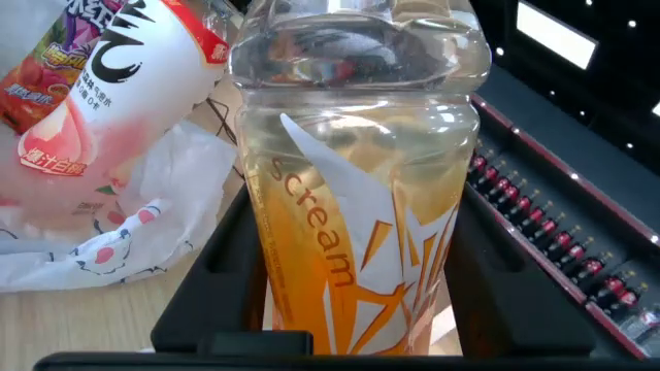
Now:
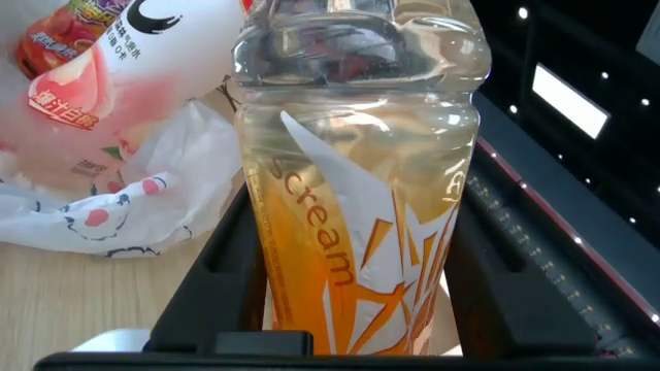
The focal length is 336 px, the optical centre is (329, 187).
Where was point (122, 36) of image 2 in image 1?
[91, 88]
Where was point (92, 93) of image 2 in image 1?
[75, 143]
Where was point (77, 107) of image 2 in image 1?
[65, 158]
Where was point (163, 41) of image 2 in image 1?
[129, 87]
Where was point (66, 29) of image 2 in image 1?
[37, 78]
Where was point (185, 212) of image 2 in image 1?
[182, 230]
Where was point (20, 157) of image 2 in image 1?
[24, 209]
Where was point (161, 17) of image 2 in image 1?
[123, 66]
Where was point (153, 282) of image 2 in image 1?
[166, 296]
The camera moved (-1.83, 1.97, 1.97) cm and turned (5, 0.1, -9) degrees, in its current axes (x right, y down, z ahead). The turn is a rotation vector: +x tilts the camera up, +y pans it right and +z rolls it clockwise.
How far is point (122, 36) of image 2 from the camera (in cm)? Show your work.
Same point in image 1: (91, 88)
Lens distortion: small
With the camera's turn undone = (91, 88) rotated by (-5, -0.1, 9) degrees = (112, 84)
Shift in y = 84 - 36 = 48 px
Pixels from centre = 84 - 187 = -103 px
Depth = (focal length · move down - pixels from centre · move ahead) / shift = (336 · 1.97 - (-103) · 1.97) / 48 = (661.92 - (-202.91)) / 48 = 864.83 / 48 = 18.0 cm
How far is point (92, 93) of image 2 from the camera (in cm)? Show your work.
Same point in image 1: (75, 143)
Lens distortion: small
With the camera's turn undone = (75, 143) rotated by (-5, -0.1, 9) degrees = (85, 134)
Shift in y = 134 - 93 = 41 px
Pixels from centre = 134 - 187 = -53 px
Depth = (focal length · move down - pixels from centre · move ahead) / shift = (336 · 1.97 - (-53) · 1.97) / 41 = (661.92 - (-104.41)) / 41 = 766.33 / 41 = 18.7 cm
